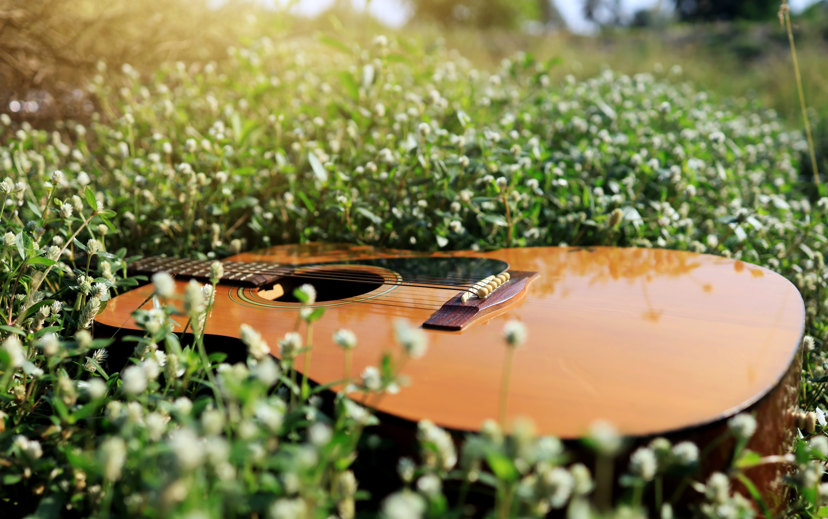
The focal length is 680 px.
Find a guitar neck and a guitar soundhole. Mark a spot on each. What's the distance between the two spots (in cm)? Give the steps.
Guitar neck: at (204, 270), depth ≈ 55.5 cm
Guitar soundhole: at (323, 285), depth ≈ 58.0 cm
Gap in the image plane ≈ 9.4 cm
Depth gap = 58.0 - 55.5 = 2.5 cm
Straight-line distance = sqrt(gap in the image plane^2 + depth gap^2) = sqrt(9.4^2 + 2.5^2) = 9.7 cm
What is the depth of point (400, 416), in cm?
34.4
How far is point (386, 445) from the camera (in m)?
0.350
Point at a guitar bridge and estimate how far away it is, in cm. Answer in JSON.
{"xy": [477, 304], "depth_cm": 46.9}
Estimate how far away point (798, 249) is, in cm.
71.4
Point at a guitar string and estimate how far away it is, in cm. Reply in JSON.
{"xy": [296, 268], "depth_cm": 58.8}
